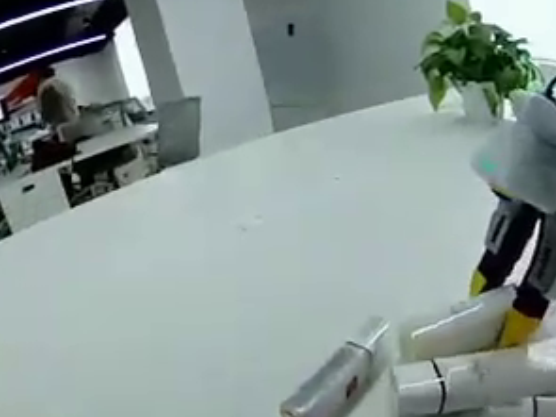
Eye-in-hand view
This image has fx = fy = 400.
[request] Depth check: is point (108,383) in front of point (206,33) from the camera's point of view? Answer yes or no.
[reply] yes
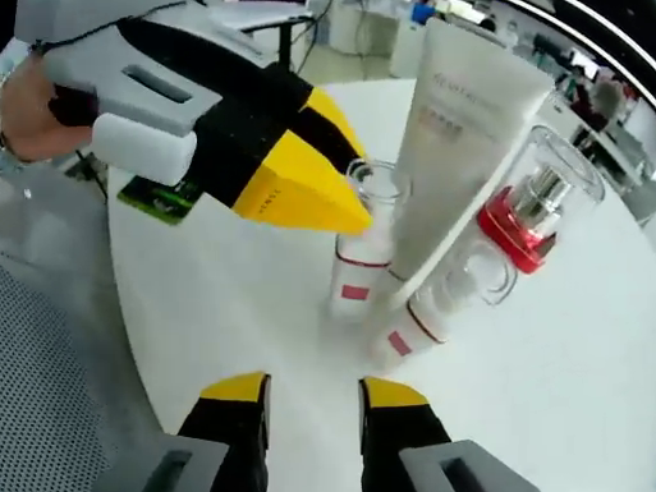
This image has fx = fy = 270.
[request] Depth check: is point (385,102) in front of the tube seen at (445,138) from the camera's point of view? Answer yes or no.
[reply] no
